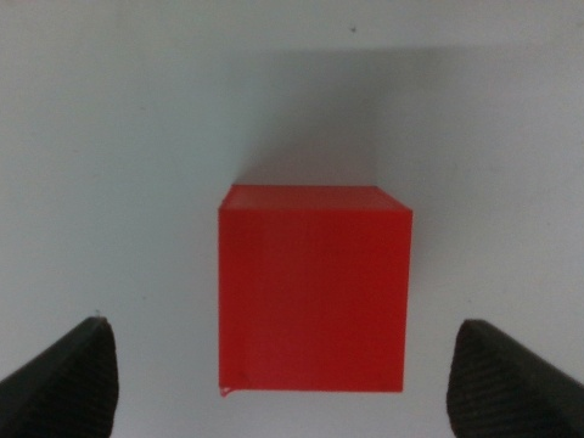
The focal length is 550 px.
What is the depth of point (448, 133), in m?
0.19
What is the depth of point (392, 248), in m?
0.14
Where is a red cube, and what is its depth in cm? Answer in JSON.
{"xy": [312, 290], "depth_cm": 14.6}
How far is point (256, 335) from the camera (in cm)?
14.9
